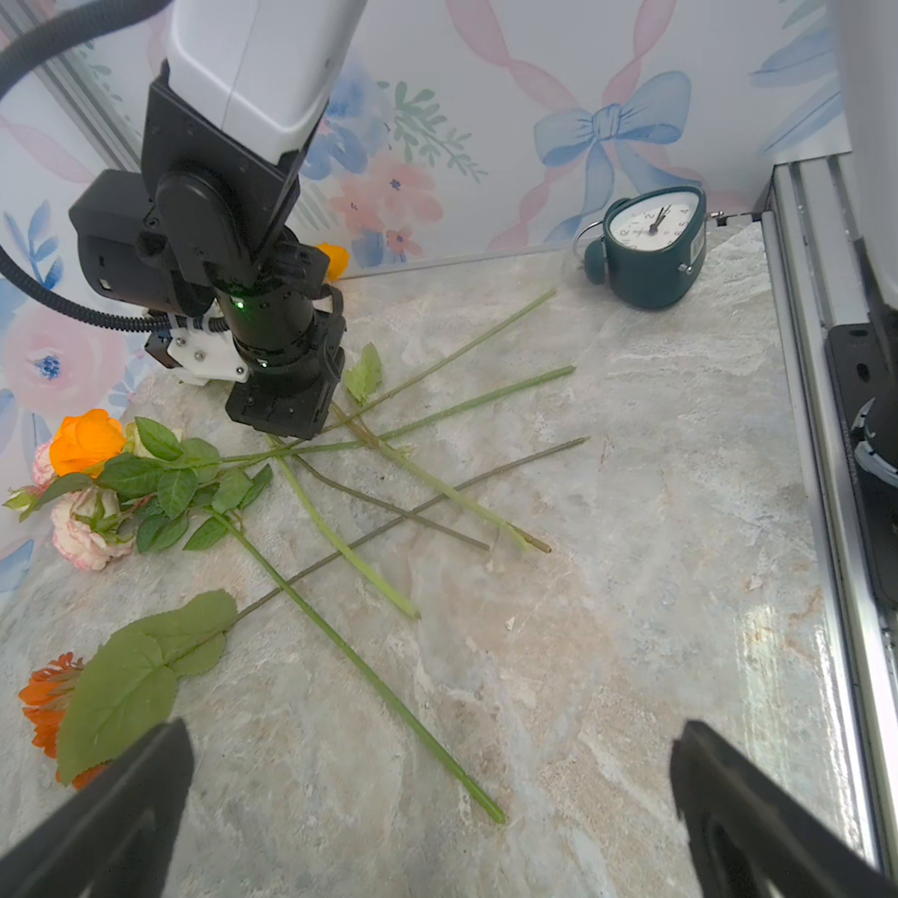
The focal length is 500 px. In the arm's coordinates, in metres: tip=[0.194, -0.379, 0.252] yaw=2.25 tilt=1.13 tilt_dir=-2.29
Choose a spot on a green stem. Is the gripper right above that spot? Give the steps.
Green stem: at (378, 684)
Where the gripper would land: (577, 814)
Error right in the picture: about -0.121 m
Error up in the picture: about 0.071 m
Picture right, in the arm's axes = (cos(yaw), sin(yaw)) = (cos(2.25), sin(2.25)) = (-0.628, 0.778)
Picture up, in the arm's axes = (-sin(yaw), cos(yaw)) = (-0.778, -0.628)
Move = error right * picture right + error up * picture up = -0.121 * (-0.628, 0.778) + 0.071 * (-0.778, -0.628) = (0.021, -0.139) m
Goal = tip + move = (0.194, -0.379) + (0.021, -0.139) = (0.215, -0.518) m
Distance to move = sqrt(0.021^2 + (-0.139)^2) = 0.141 m
Lined up (within 0.02 m)? 0.141 >= 0.02, so no
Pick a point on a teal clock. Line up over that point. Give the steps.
Teal clock: at (647, 254)
Where the gripper would land: (577, 814)
Error right in the picture: about 0.123 m
Error up in the picture: about 0.352 m
Picture right, in the arm's axes = (cos(yaw), sin(yaw)) = (cos(2.25), sin(2.25)) = (-0.628, 0.778)
Picture up, in the arm's axes = (-sin(yaw), cos(yaw)) = (-0.778, -0.628)
Move = error right * picture right + error up * picture up = 0.123 * (-0.628, 0.778) + 0.352 * (-0.778, -0.628) = (-0.351, -0.125) m
Goal = tip + move = (0.194, -0.379) + (-0.351, -0.125) = (-0.157, -0.504) m
Distance to move = sqrt((-0.351)^2 + (-0.125)^2) = 0.373 m
Lined up before moving (within 0.02 m)? 0.373 >= 0.02, so no
